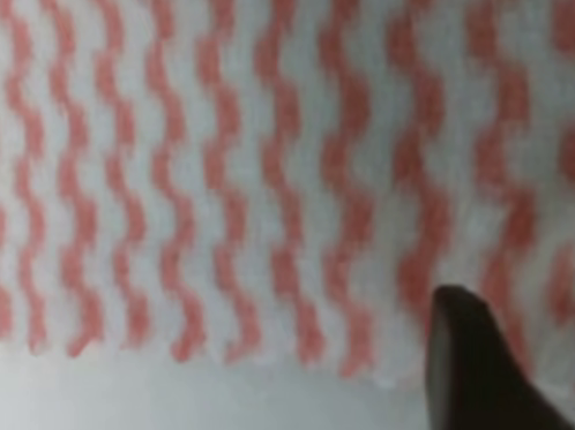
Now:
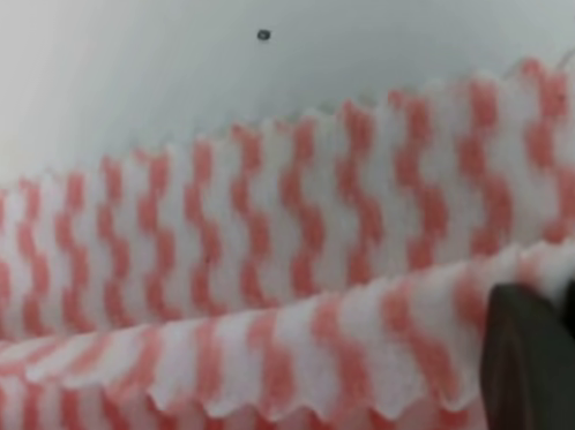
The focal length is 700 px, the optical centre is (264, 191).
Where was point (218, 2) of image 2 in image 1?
out of view
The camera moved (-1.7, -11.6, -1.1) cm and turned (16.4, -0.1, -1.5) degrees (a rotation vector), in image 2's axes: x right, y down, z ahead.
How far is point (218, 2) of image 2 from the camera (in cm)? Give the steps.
Match in image 1: out of view, so can't triangulate
Depth ≈ 19.8 cm
